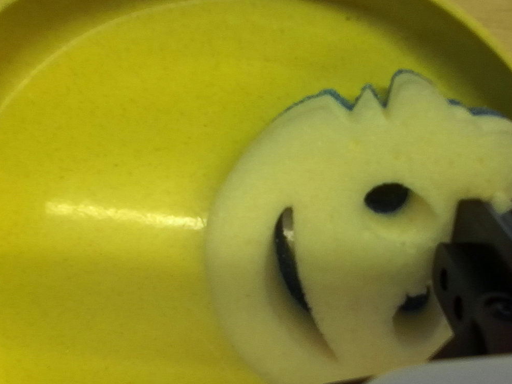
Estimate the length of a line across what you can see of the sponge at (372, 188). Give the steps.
True size ≈ 10.4 cm
Opposite edges: (270, 381), (429, 81)
Size in pixels = √((429 − 270)² + (381 − 81)²) = 340 px
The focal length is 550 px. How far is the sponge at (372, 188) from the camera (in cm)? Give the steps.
Distance from the camera = focal length × true size ÷ size in pixels = 550 × 10.4 ÷ 340 = 16.8 cm
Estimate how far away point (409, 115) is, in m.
0.145
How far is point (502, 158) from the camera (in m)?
0.145
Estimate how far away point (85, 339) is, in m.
0.218
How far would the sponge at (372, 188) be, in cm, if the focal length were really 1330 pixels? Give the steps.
Distance from the camera = focal length × true size ÷ size in pixels = 1330 × 10.4 ÷ 340 = 40.7 cm
